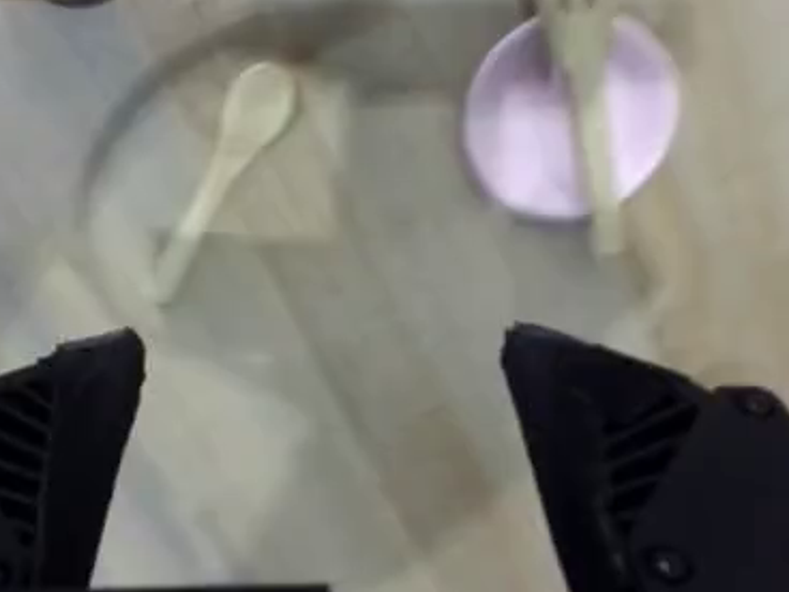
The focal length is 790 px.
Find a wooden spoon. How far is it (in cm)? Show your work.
Pixel: (262, 93)
Endpoints: (160, 303), (279, 66)
Size in the image = √((279 - 160)² + (303 - 66)²) = 265 px
True size ≈ 11.2 cm
Depth = focal length · true size / size in the image = 790 · 11.2 / 265 = 33.4 cm
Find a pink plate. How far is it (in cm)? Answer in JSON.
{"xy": [515, 123], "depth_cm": 30.4}
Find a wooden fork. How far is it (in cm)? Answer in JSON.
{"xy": [577, 20], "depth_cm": 28.0}
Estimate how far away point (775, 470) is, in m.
0.13
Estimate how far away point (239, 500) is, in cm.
37.6
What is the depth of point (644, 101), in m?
0.30
